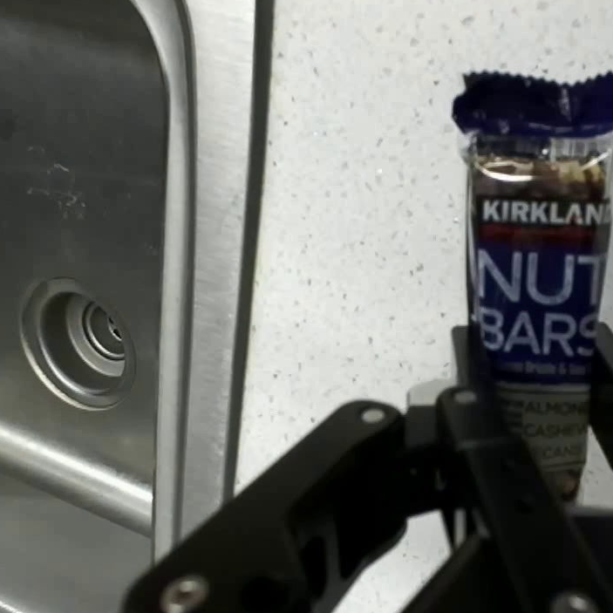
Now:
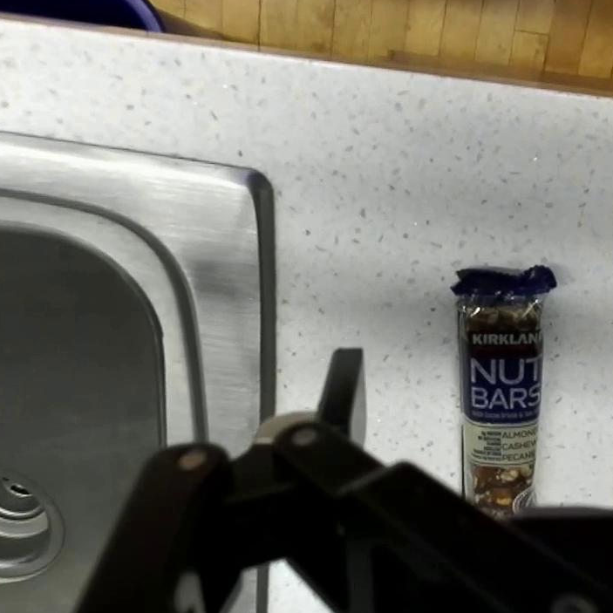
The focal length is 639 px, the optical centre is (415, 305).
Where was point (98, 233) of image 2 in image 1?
out of view
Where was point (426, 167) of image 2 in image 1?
out of view
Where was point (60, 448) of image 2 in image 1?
[142, 281]
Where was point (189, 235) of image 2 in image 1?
out of view
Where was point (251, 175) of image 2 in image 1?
out of view
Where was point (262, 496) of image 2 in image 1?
on the gripper
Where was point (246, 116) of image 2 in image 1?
out of view
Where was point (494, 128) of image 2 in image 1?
out of view
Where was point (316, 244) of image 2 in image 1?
out of view
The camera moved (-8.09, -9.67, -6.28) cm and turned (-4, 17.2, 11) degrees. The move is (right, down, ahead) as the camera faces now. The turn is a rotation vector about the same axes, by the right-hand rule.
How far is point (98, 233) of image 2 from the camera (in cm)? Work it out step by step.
In image 1: out of view, so can't triangulate
Depth by eye ≈ 25.0 cm
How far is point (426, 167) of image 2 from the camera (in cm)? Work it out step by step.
In image 1: out of view, so can't triangulate
Depth by eye ≈ 24.9 cm
